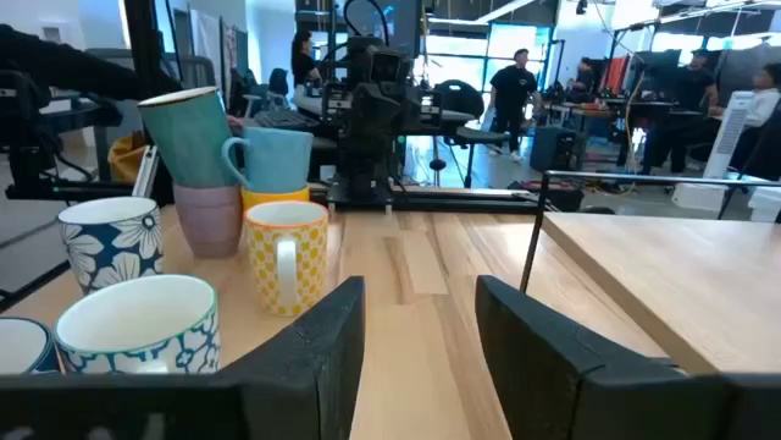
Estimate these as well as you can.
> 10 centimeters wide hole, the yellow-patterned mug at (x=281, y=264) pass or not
yep
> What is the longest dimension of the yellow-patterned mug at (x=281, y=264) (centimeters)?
~12.2 centimeters
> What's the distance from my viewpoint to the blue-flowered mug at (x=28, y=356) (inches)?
~7.7 inches
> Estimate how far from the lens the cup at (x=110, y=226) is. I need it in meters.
~0.363 meters
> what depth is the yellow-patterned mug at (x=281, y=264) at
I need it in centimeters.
~36.3 centimeters
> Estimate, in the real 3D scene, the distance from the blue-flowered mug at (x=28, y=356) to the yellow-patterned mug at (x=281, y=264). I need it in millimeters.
~188 millimeters
